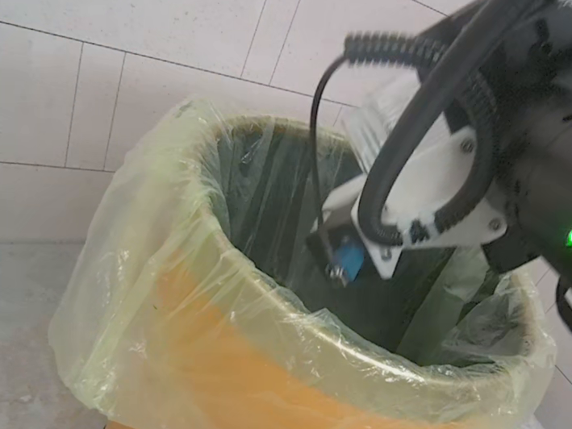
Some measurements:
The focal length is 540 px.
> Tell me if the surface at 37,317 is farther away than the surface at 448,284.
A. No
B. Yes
B
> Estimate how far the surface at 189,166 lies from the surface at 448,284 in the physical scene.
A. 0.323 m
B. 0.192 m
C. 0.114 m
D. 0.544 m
B
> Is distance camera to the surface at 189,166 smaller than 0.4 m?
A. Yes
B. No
A
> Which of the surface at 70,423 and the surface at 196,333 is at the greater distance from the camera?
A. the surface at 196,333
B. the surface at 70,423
B
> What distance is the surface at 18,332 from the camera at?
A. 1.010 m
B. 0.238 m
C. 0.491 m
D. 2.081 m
C
